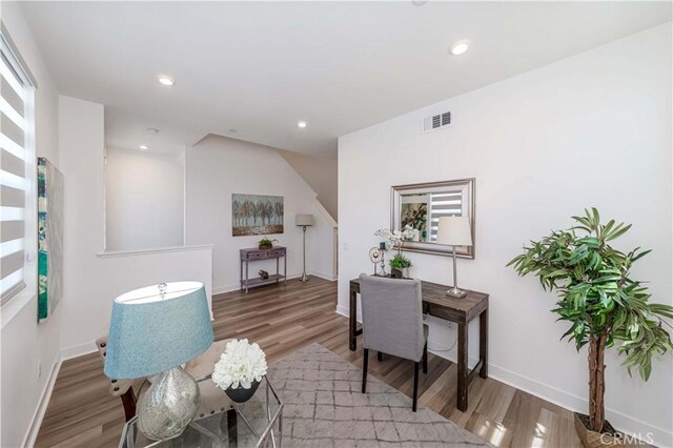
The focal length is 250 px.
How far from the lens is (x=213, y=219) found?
476 cm

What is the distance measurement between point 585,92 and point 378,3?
1685 millimetres

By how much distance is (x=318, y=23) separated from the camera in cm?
158

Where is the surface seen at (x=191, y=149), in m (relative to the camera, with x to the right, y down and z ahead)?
(-2.57, -1.32, 4.49)

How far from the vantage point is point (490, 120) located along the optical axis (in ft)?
7.59

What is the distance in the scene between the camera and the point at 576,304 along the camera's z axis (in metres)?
1.43

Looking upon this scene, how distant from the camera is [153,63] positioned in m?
2.00

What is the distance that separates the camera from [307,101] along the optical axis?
2621mm

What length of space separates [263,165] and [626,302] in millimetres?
5368

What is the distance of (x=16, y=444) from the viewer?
145cm

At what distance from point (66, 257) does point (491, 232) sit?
13.8 feet

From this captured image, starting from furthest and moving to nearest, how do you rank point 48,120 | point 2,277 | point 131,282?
point 131,282
point 48,120
point 2,277

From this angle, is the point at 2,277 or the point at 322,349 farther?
the point at 322,349

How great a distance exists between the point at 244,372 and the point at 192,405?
0.77 ft

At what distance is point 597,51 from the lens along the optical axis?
1.82m

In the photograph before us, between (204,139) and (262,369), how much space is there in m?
4.47

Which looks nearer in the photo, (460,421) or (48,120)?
(460,421)

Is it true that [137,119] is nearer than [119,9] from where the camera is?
No

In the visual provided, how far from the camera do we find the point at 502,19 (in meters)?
1.56

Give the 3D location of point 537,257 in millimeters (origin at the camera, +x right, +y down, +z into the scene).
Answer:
(1419, 233, 1780)

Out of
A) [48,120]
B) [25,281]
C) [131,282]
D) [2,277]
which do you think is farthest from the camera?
[131,282]

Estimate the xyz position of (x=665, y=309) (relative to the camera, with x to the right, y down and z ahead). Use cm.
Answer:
(186, 48, 143)

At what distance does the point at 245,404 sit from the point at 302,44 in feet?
7.78
